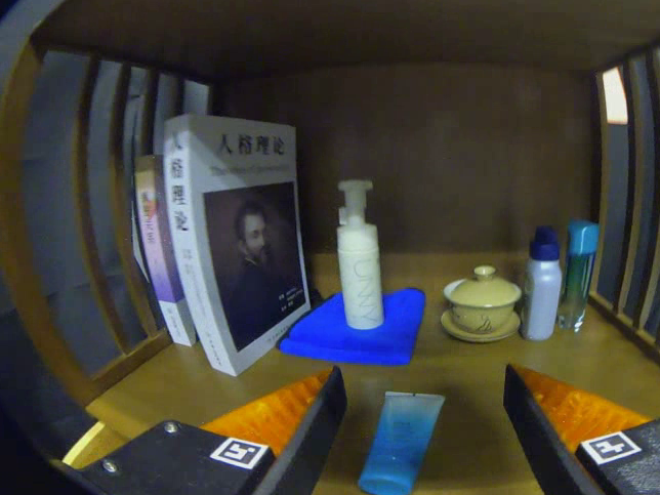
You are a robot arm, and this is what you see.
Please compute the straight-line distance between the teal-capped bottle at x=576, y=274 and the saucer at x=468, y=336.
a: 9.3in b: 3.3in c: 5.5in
c
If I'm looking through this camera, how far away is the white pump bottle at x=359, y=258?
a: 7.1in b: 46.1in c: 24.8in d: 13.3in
d
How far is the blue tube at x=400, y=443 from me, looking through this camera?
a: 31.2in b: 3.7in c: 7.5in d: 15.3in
c
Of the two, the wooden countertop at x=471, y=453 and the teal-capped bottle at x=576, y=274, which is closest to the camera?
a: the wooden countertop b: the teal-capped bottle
a
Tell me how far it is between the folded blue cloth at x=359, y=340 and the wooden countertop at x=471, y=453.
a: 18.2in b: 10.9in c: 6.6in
c
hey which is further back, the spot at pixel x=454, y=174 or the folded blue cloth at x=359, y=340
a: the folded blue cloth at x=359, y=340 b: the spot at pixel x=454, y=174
b
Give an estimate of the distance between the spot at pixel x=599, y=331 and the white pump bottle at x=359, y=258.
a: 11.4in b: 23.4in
a
